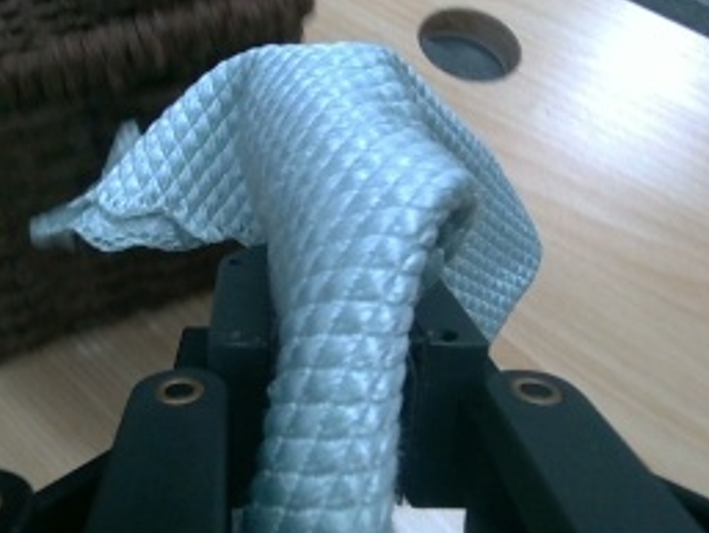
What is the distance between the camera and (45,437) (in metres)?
0.178

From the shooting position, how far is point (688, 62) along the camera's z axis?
12.40 inches

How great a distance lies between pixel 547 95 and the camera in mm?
288

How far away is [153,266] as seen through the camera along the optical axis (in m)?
0.179

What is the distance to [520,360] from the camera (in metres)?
0.224

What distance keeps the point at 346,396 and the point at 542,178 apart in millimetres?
216

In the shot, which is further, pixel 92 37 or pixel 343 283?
pixel 92 37

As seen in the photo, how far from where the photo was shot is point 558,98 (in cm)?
28.8

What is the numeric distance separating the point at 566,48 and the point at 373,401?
281 millimetres

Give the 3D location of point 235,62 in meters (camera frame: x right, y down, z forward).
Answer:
(-0.019, -0.033, 0.094)

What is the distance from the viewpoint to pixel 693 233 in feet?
0.874

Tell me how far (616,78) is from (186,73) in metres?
0.262

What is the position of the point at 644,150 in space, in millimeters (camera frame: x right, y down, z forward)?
(125, -51, 282)

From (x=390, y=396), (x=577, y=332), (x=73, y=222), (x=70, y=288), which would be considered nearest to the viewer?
(x=390, y=396)

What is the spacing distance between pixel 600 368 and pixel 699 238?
7.9 centimetres

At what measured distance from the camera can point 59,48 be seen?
98 millimetres

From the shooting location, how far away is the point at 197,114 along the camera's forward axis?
0.317ft

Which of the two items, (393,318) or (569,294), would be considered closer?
(393,318)

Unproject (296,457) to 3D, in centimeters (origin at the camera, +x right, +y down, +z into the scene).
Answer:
(-0.7, 2.2, 7.1)

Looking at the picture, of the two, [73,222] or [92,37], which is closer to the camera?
[92,37]

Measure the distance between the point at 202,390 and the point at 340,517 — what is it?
0.021 meters

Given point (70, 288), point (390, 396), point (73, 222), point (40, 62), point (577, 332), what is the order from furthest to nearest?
point (577, 332) → point (70, 288) → point (73, 222) → point (40, 62) → point (390, 396)

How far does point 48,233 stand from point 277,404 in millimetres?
91
